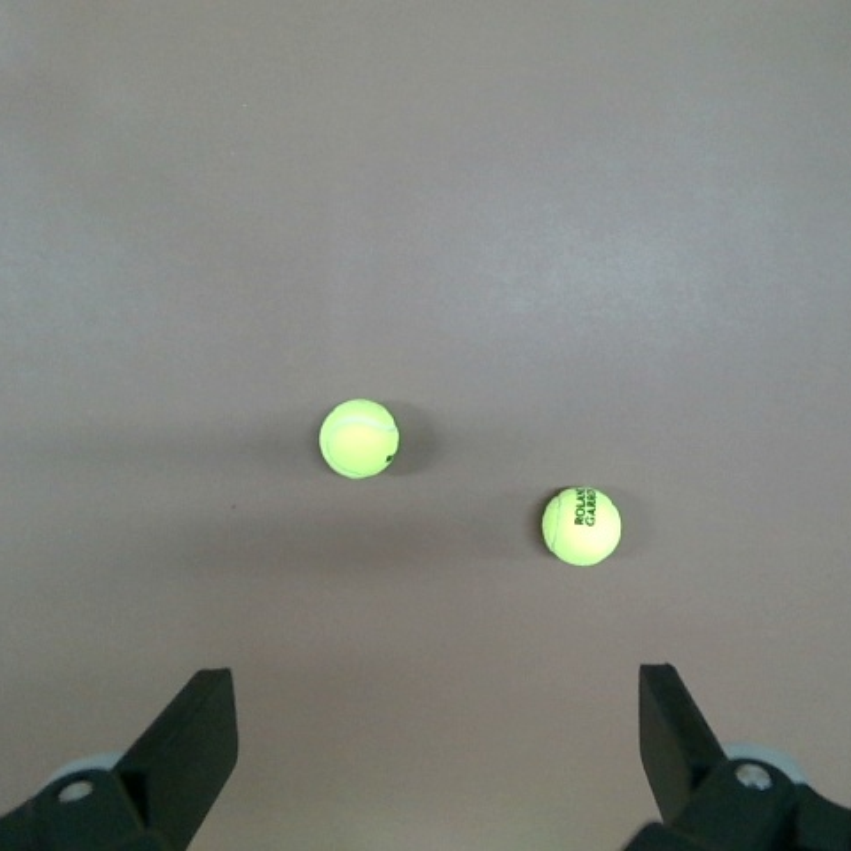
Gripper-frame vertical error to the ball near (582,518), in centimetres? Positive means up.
-6

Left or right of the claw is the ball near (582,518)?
right

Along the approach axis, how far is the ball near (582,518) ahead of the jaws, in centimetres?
41

